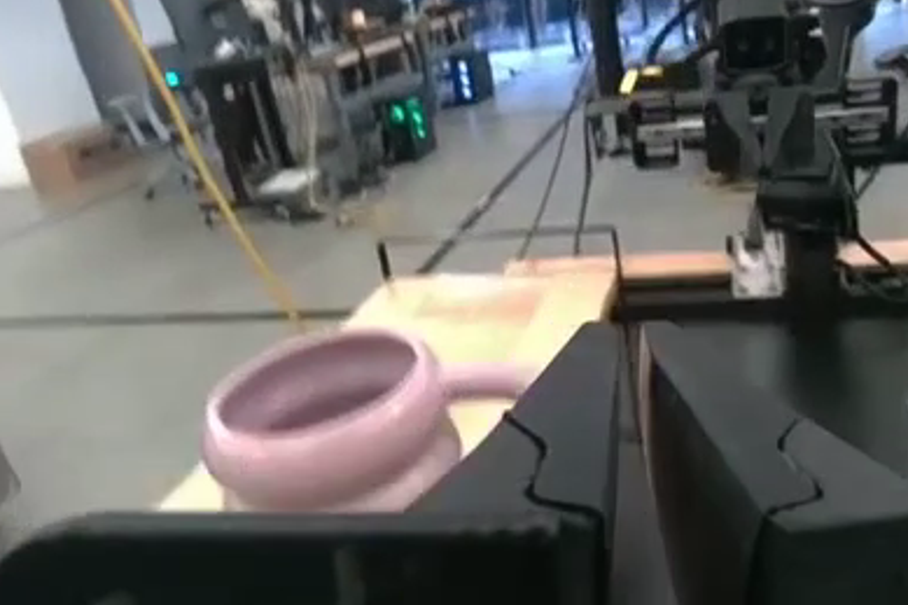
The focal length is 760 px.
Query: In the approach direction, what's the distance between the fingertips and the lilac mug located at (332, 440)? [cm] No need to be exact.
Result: 10
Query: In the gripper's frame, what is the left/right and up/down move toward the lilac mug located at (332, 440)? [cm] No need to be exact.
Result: 8 left, 9 down
